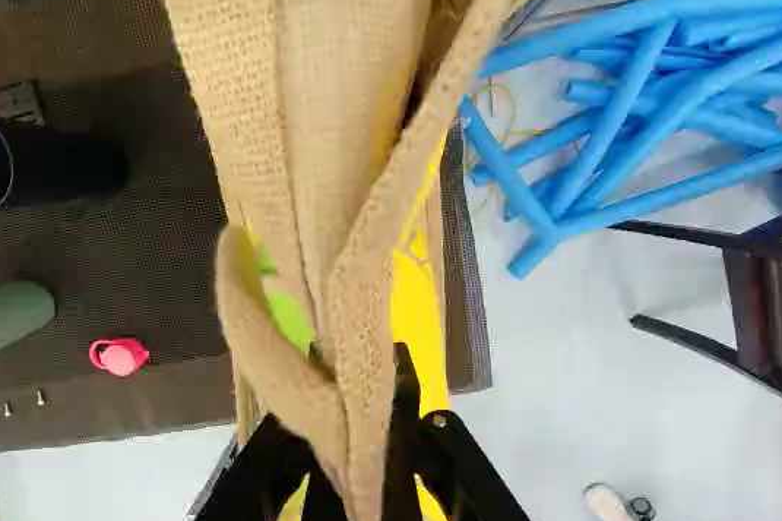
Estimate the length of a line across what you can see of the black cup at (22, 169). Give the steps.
True span ~ 7.6 cm
Opposite edges: (15, 205), (32, 126)
Span in pixels = sqrt((32 - 15)**2 + (205 - 126)**2) = 81 px
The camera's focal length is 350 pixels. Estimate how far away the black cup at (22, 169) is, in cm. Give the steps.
Distance from the camera = focal length * true span / span in pixels = 350 * 7.6 / 81 = 32.8 cm
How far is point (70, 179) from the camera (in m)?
0.356
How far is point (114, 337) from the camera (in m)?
0.508
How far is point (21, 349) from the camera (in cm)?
51.8
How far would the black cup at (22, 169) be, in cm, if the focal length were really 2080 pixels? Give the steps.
Distance from the camera = focal length * true span / span in pixels = 2080 * 7.6 / 81 = 195.2 cm
